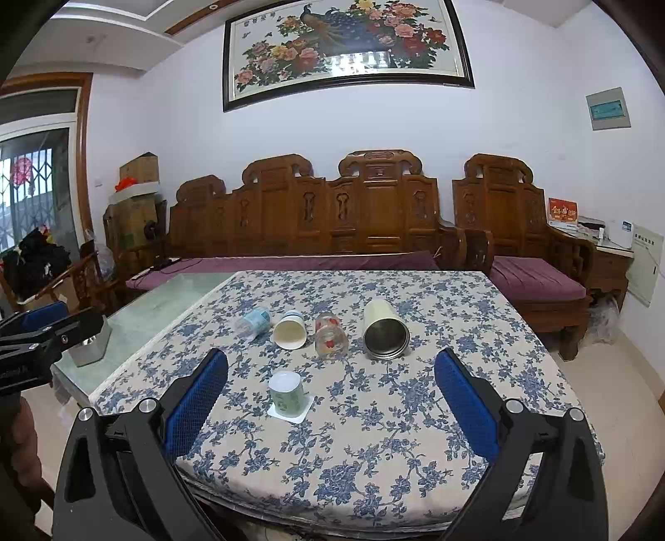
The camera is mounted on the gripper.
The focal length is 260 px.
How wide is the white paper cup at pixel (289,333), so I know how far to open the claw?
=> ~7.3cm.
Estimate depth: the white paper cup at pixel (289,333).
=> ~52.9cm.
